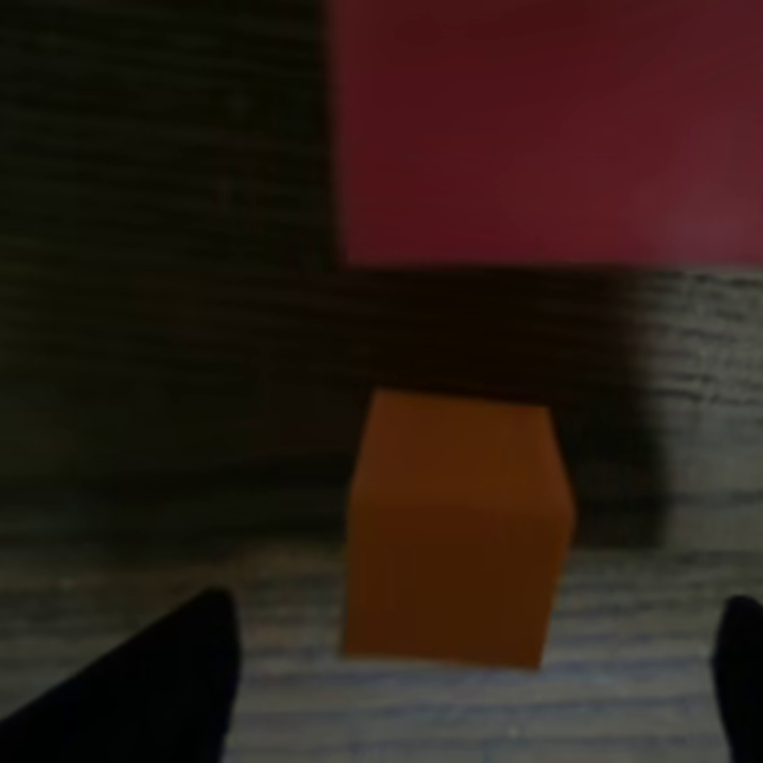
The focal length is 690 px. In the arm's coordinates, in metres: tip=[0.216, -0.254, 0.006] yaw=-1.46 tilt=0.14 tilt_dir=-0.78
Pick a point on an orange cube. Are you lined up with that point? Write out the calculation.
Orange cube: at (450, 528)
Going straight down, the gripper lands at: (464, 564)
Gap right in the picture ≈ -0.002 m
Gap up in the picture ≈ 0.025 m
Picture right, in the arm's axes = (cos(yaw), sin(yaw)) = (cos(-1.46), sin(-1.46)) = (0.111, -0.994)
Picture up, in the arm's axes = (-sin(yaw), cos(yaw)) = (0.994, 0.111)
Move = gap right × picture right + gap up × picture up = -0.002 × (0.111, -0.994) + 0.025 × (0.994, 0.111) = (0.025, 0.005) m
Target = tip + move = (0.216, -0.254) + (0.025, 0.005) = (0.241, -0.249) m
Length of the move = √(0.025² + 0.005²) = 0.025 m
Lined up (within 0.02 m)? 0.025 ≥ 0.02, so no
